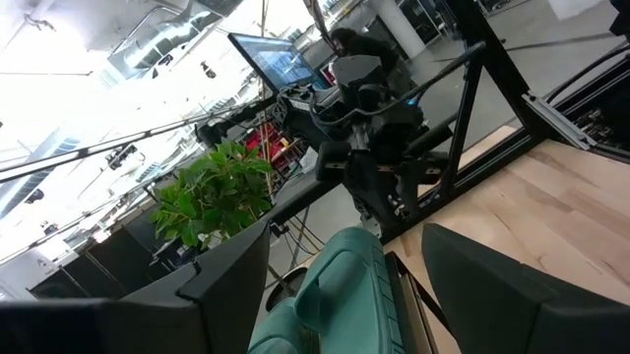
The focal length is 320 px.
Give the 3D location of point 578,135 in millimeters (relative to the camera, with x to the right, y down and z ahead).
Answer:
(454, -78, 550)

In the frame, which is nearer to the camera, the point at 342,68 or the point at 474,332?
the point at 474,332

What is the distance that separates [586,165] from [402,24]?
5250mm

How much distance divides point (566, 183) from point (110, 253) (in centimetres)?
539.8

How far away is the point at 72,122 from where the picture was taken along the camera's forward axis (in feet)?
12.240

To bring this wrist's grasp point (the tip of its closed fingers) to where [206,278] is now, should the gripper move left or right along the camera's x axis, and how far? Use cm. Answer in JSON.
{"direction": "left", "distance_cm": 3.3}

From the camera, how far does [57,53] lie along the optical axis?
3.010m

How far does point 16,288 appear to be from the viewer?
13.577ft

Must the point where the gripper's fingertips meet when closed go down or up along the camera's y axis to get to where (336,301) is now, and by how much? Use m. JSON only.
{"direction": "down", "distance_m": 0.106}

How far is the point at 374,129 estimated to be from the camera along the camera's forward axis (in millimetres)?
425

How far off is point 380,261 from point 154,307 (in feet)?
1.012

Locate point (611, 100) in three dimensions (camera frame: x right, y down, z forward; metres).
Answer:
(0.557, -0.150, 0.598)

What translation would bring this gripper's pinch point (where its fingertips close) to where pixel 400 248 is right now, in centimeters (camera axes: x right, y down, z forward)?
(16.8, 12.9, 58.1)

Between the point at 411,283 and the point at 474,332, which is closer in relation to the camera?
the point at 474,332

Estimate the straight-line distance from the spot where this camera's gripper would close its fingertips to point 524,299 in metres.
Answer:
0.057

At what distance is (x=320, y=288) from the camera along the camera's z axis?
13.54 inches

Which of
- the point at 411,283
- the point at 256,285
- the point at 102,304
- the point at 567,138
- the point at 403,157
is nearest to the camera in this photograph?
the point at 102,304

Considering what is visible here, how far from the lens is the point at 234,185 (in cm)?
58.1

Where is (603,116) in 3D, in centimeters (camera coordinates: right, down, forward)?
(55.1, -12.3, 60.8)

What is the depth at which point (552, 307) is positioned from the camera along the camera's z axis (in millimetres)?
56

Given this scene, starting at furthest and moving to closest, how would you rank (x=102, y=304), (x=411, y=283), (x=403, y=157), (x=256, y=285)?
(x=403, y=157) > (x=411, y=283) > (x=256, y=285) > (x=102, y=304)

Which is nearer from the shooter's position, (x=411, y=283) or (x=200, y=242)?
(x=411, y=283)

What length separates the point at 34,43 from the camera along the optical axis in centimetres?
277.1

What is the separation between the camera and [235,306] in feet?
0.245

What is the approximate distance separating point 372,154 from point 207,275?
1.232 feet

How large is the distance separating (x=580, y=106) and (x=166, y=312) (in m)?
0.795

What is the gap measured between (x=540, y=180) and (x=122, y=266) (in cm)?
532.7
